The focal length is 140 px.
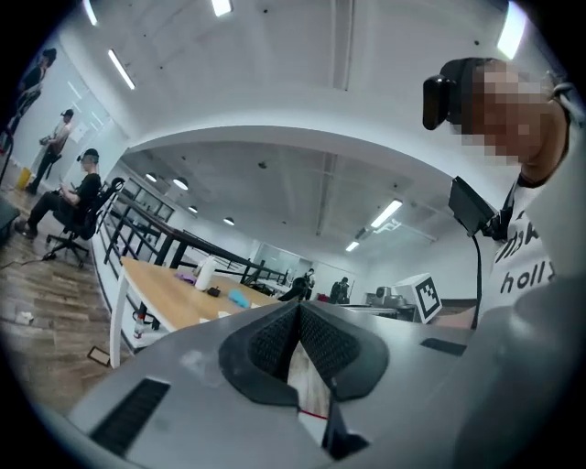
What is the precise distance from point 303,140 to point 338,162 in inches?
69.00

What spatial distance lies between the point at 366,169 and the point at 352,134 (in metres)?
1.832

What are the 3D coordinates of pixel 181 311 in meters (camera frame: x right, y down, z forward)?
(-0.440, 0.302, 0.405)

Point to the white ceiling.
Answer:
(302, 56)

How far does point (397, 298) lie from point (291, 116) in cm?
161.6

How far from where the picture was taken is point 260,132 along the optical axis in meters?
1.185

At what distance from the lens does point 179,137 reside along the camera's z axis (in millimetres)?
1503

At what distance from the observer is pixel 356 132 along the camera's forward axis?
975 millimetres

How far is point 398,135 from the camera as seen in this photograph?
3.141ft

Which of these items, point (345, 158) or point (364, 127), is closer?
point (364, 127)

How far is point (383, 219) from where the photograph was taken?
2801mm

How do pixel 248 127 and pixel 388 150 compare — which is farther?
pixel 248 127

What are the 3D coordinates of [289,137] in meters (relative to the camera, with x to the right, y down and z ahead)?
(-0.055, -0.906, 1.155)

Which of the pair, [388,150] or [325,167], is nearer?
[388,150]

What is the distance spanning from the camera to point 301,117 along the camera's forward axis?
3.695 feet

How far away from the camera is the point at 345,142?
100.7cm

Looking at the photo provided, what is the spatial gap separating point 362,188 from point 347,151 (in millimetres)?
2111

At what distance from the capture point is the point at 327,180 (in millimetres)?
3086
